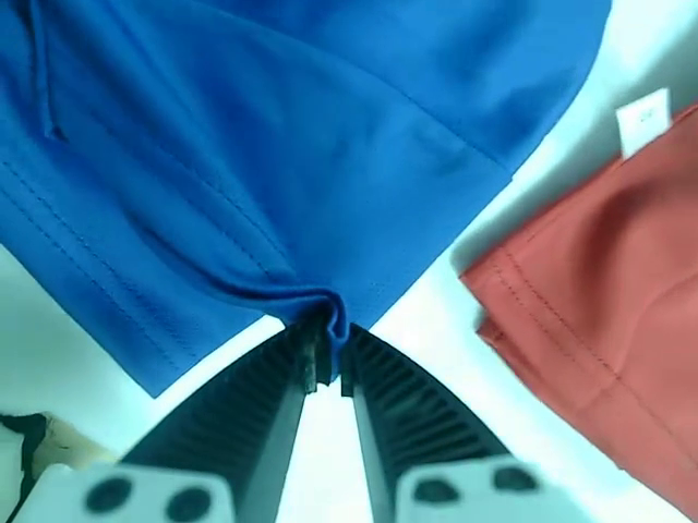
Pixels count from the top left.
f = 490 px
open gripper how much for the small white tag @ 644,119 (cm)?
1.5 cm

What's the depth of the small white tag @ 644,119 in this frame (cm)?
14.6 cm

